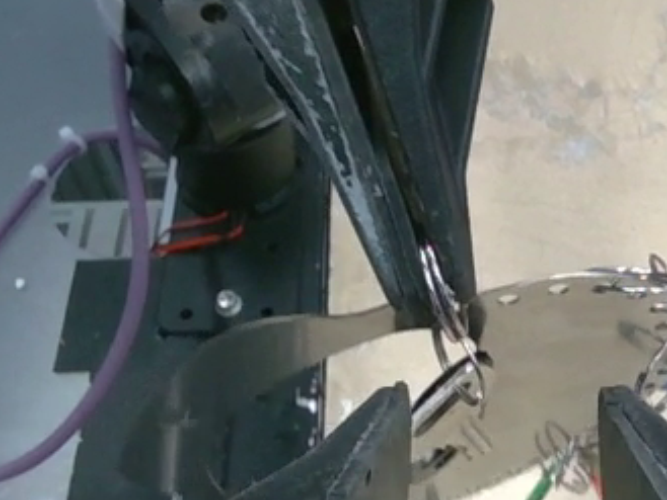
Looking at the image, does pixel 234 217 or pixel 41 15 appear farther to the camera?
pixel 41 15

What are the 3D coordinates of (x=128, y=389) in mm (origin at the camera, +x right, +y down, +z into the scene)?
(-95, 67, 455)

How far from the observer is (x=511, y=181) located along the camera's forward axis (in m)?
0.52

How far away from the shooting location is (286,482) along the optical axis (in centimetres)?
9.8

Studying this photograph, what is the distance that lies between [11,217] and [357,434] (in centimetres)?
43.9

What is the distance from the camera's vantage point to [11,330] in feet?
1.57

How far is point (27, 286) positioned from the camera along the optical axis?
0.49m

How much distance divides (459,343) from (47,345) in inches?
13.89

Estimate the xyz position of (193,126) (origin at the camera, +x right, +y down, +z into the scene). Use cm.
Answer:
(-6.1, -5.6, 41.8)

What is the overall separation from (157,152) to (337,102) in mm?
383

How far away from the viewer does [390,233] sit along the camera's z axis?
15.5 cm

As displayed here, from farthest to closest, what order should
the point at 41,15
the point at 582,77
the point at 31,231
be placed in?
the point at 41,15, the point at 582,77, the point at 31,231

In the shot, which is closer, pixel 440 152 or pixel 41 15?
pixel 440 152

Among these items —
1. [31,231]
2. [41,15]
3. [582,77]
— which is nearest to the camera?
[31,231]

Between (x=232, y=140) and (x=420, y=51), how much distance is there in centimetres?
27.4

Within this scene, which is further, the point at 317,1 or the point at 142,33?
the point at 142,33

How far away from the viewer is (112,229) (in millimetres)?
508

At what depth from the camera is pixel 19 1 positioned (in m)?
0.62

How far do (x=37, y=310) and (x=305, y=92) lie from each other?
369mm

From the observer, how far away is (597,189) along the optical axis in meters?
0.51

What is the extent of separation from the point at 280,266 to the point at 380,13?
34.5 centimetres

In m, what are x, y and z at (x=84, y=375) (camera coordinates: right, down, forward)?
(-0.117, 0.061, 0.462)

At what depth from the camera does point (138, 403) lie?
45.0cm
